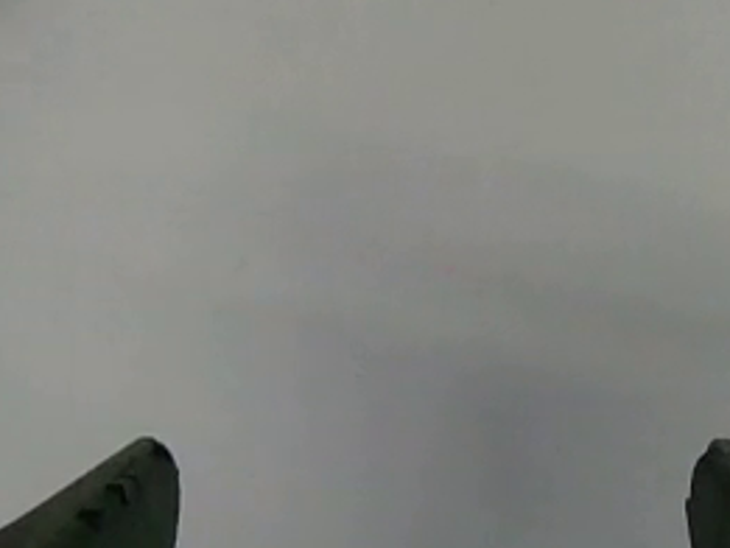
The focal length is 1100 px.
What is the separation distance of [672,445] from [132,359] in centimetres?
18.3

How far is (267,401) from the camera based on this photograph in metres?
0.356

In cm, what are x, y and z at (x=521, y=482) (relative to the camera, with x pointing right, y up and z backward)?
(4.6, -6.1, -31.9)

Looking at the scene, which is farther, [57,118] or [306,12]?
[57,118]

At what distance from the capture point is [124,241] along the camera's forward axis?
0.383 m

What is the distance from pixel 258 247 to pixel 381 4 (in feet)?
0.284

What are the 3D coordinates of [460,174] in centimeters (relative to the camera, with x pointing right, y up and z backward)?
(2.9, 3.0, -33.2)

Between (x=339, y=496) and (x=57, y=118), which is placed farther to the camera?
(x=57, y=118)

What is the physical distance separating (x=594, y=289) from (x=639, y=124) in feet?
0.159

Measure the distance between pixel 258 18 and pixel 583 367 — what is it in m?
0.156

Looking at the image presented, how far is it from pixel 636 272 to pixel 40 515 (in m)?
0.221

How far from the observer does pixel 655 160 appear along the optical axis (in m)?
0.306

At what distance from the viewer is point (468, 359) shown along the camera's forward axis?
0.328m

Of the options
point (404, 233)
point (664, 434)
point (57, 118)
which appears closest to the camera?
point (664, 434)

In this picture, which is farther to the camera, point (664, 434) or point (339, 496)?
point (339, 496)

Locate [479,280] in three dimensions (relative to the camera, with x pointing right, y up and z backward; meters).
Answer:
(0.035, -0.002, -0.327)

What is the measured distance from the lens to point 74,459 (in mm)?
387

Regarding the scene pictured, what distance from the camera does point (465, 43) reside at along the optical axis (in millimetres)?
333

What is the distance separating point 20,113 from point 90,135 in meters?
0.033

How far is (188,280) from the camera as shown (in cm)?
37.1

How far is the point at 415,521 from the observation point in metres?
0.332

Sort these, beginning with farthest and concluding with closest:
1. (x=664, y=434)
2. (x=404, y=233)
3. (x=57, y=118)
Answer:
(x=57, y=118) → (x=404, y=233) → (x=664, y=434)

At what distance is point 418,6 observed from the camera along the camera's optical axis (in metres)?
0.340
